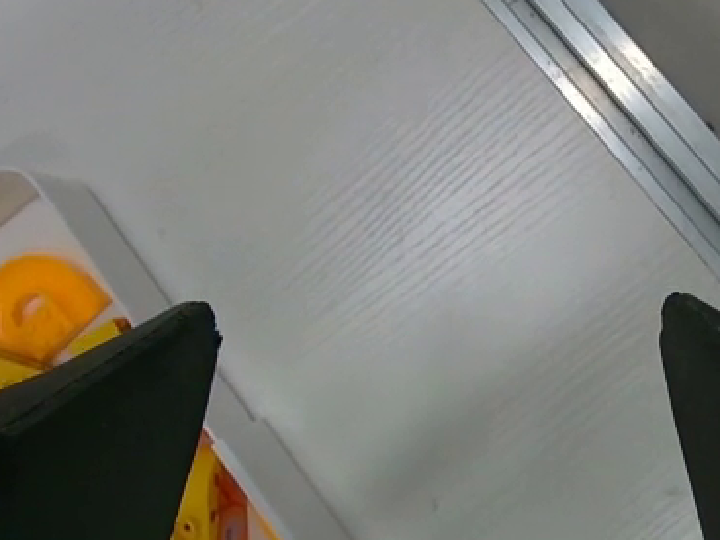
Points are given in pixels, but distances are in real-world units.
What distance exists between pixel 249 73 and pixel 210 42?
0.071 ft

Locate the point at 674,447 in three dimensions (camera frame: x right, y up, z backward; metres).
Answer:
(0.119, -0.068, -0.286)

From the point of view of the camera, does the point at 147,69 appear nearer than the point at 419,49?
No

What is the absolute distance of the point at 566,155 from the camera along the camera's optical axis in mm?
294

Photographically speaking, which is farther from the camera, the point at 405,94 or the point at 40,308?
the point at 40,308

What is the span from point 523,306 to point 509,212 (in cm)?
3.7

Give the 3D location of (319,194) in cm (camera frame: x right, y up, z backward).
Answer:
(-1.5, 3.0, -31.4)

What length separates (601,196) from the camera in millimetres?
292

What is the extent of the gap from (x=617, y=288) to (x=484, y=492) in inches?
3.69

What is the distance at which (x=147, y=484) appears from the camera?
4.90 inches

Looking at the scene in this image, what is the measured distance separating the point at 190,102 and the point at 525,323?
16.3 cm

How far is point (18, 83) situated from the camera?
34.0 centimetres

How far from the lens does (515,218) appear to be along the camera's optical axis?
29.8 cm

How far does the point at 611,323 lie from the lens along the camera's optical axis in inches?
11.45

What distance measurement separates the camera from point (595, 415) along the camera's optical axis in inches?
11.50

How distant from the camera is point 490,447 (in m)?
0.300

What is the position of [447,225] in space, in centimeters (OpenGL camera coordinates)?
(3.5, 1.7, -30.4)

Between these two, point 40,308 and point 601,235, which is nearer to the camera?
point 601,235

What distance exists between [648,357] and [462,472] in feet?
0.277

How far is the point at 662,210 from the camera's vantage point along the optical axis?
0.288 m

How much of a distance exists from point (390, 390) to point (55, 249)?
14.8cm
